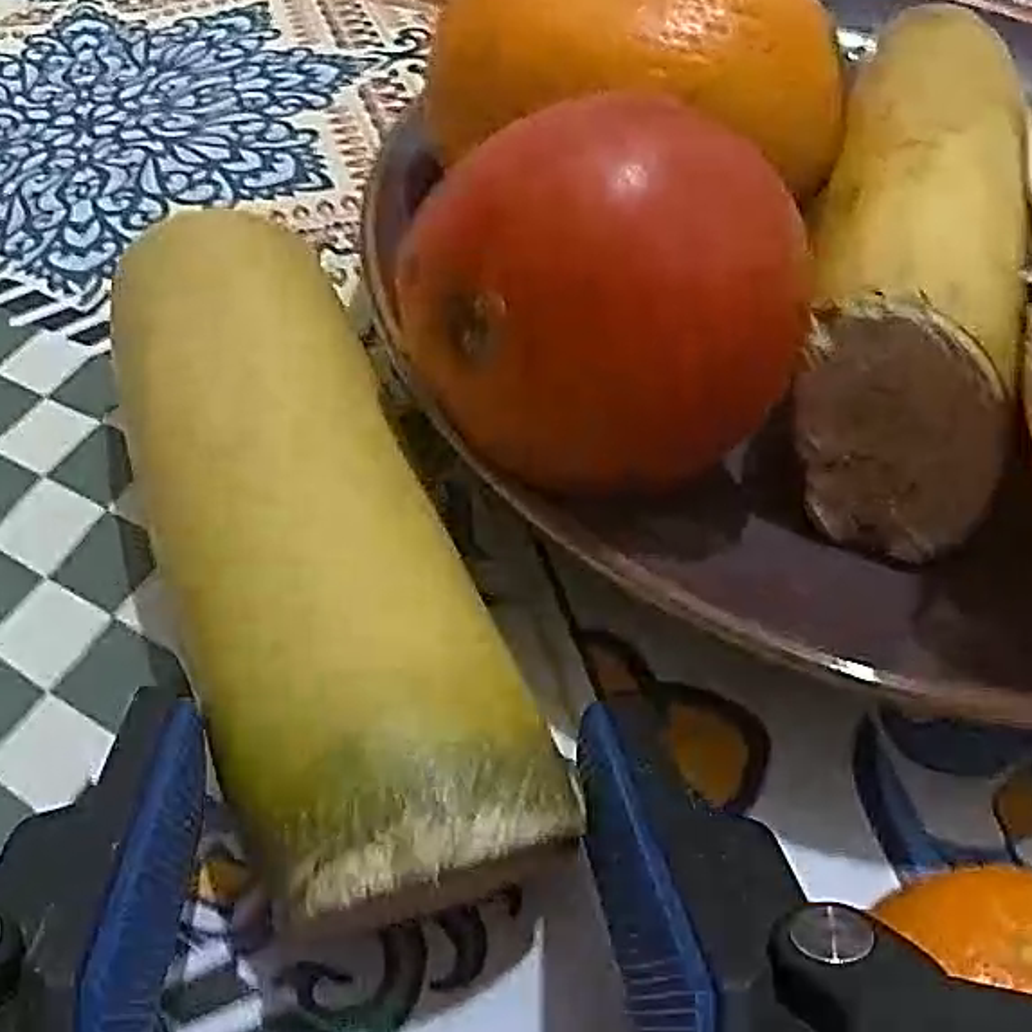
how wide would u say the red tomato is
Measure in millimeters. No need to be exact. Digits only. 48
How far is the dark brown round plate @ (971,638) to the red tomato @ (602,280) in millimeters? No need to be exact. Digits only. 64
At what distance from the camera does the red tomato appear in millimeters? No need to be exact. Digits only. 113
